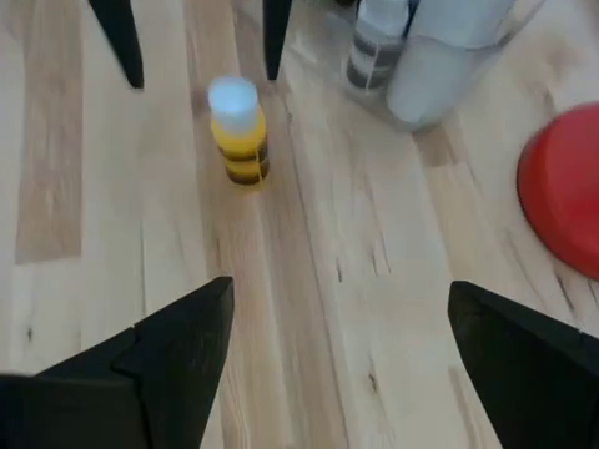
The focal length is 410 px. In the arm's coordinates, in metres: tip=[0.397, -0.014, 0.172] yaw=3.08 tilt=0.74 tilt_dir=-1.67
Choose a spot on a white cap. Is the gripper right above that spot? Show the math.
White cap: at (232, 91)
Going straight down, the gripper lands at: (313, 351)
Offset right in the image ≈ -0.049 m
Offset up in the image ≈ 0.127 m
Image right, in the arm's axes = (cos(yaw), sin(yaw)) = (cos(3.08), sin(3.08)) = (-0.998, 0.062)
Image up, in the arm's axes = (-sin(yaw), cos(yaw)) = (-0.062, -0.998)
Move = offset right × image right + offset up × image up = -0.049 × (-0.998, 0.062) + 0.127 × (-0.062, -0.998) = (0.041, -0.130) m
New position = tip + move = (0.397, -0.014) + (0.041, -0.130) = (0.438, -0.144) m
Distance to move = √(0.041² + (-0.130)²) = 0.136 m
Lined up (within 0.02 m)? 0.136 ≥ 0.02, so no
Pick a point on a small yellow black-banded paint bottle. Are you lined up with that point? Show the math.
Small yellow black-banded paint bottle: at (237, 116)
Going straight down, the gripper lands at: (313, 351)
Offset right in the image ≈ -0.046 m
Offset up in the image ≈ 0.114 m
Image right, in the arm's axes = (cos(yaw), sin(yaw)) = (cos(3.08), sin(3.08)) = (-0.998, 0.062)
Image up, in the arm's axes = (-sin(yaw), cos(yaw)) = (-0.062, -0.998)
Move = offset right × image right + offset up × image up = -0.046 × (-0.998, 0.062) + 0.114 × (-0.062, -0.998) = (0.039, -0.117) m
New position = tip + move = (0.397, -0.014) + (0.039, -0.117) = (0.436, -0.131) m
Distance to move = √(0.039² + (-0.117)²) = 0.123 m
Lined up (within 0.02 m)? 0.123 ≥ 0.02, so no
